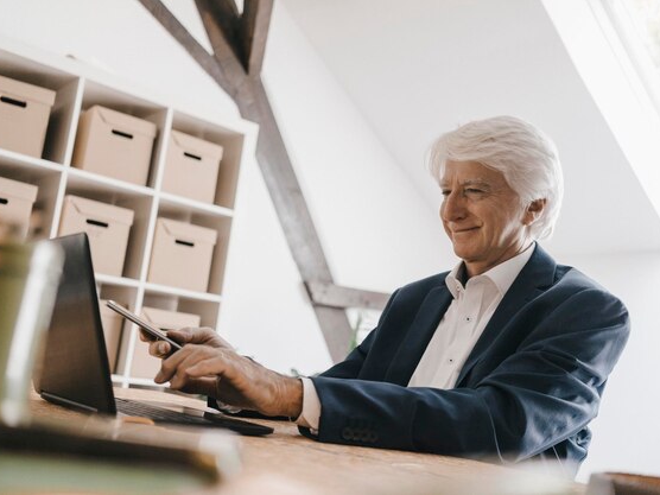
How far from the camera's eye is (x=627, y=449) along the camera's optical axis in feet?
13.1

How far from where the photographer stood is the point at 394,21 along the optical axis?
4.07 metres

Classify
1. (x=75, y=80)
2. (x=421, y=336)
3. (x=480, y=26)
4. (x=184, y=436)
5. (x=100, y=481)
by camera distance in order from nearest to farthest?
(x=100, y=481) → (x=184, y=436) → (x=421, y=336) → (x=75, y=80) → (x=480, y=26)

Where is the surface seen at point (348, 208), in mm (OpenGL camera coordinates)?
(105, 223, -4609)

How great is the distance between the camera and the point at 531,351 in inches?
49.2

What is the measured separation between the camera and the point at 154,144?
3.41 meters

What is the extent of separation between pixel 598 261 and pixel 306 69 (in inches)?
75.7

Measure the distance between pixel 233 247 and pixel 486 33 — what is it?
5.20 ft

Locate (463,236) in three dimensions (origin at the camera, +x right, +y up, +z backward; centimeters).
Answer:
(30, 2, -181)

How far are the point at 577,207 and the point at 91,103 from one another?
252cm

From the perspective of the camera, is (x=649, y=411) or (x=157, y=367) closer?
(x=157, y=367)

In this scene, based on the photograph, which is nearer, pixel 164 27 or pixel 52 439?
pixel 52 439

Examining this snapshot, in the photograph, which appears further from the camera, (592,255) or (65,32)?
(592,255)

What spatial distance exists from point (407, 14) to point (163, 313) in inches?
75.2

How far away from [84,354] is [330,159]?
366 centimetres

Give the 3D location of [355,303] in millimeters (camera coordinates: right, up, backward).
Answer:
(143, -313, -4534)

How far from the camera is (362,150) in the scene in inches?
186

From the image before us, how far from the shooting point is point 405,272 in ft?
15.9

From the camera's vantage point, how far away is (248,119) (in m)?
4.21

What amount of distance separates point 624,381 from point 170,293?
2.33 meters

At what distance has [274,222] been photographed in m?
4.27

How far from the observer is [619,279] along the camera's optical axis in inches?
167

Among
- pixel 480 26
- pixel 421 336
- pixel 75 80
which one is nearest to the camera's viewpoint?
pixel 421 336
